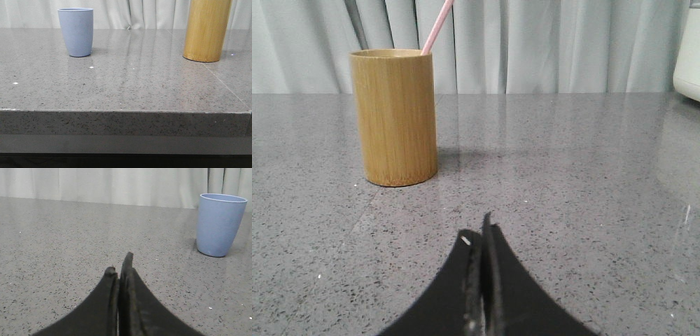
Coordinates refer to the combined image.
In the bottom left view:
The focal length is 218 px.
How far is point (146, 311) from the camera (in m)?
0.076
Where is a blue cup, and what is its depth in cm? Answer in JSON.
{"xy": [220, 223], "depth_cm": 37.3}
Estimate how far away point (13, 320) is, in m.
0.225
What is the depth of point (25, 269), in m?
0.324
